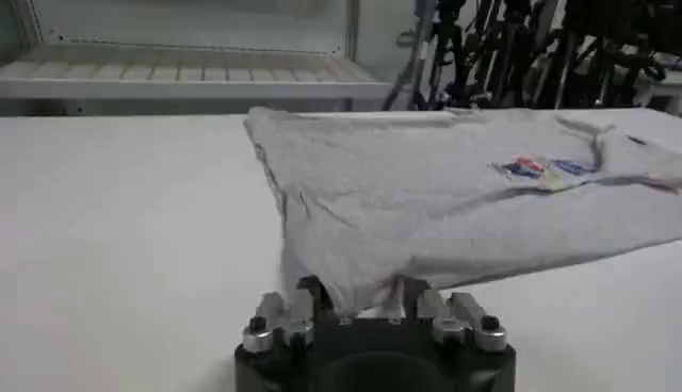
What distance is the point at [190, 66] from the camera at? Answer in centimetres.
About 93.0 centimetres.

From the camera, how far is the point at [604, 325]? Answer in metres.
About 0.226 metres.

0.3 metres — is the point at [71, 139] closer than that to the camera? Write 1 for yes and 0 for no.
0

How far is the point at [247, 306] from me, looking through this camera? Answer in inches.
About 8.3 inches.

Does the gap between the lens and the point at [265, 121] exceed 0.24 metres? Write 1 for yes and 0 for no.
1

